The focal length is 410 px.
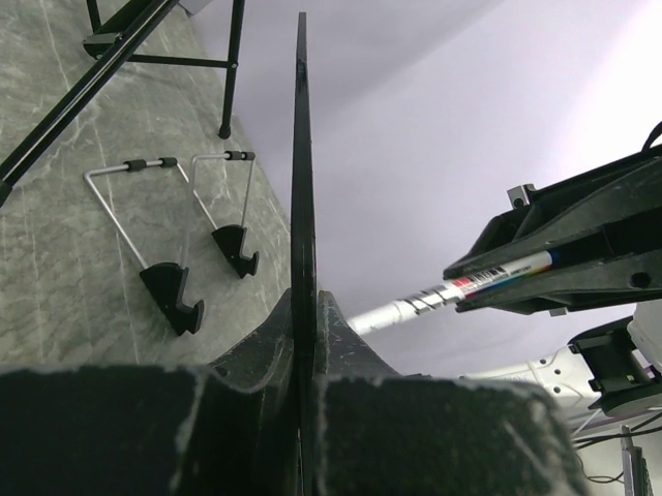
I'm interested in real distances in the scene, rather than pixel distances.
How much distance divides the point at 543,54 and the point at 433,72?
17.9cm

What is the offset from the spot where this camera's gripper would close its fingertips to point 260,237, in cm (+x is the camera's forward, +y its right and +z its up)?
(48.5, -10.3, 3.9)

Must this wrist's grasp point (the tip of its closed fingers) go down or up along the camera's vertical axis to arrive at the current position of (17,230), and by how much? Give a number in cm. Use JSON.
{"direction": "up", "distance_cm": 3.2}

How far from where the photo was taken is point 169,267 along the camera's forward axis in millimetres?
371

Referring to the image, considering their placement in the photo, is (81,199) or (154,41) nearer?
(81,199)

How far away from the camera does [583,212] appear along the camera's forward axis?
183 millimetres

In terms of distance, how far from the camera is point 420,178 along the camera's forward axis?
0.74 metres

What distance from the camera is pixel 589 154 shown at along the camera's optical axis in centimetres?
68.0

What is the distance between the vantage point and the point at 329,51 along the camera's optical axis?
74.2 centimetres

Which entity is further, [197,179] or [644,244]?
[197,179]

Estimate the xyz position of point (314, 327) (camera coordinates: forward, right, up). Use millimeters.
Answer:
(104, -4, -19)

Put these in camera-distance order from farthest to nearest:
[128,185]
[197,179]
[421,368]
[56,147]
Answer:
[421,368], [197,179], [128,185], [56,147]

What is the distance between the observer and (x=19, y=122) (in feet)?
1.06

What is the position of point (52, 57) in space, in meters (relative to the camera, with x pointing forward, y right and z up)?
(0.390, -0.270, 0.189)

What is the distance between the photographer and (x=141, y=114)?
0.48 metres

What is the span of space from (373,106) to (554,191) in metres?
0.57

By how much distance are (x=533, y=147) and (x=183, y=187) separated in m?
0.58

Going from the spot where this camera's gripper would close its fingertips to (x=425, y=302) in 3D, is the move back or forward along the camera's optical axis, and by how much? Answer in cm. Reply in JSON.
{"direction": "forward", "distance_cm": 2.4}

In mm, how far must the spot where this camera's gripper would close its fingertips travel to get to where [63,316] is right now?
234

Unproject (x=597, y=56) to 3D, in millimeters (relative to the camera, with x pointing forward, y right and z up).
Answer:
(655, 438, 319)

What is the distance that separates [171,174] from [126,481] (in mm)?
501

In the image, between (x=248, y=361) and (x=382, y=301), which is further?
(x=382, y=301)

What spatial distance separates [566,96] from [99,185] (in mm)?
710

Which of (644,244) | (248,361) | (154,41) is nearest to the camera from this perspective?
(248,361)

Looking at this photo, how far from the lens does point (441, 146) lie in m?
0.73

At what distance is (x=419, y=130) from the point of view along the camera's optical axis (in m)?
0.73

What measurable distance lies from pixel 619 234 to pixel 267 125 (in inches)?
27.27
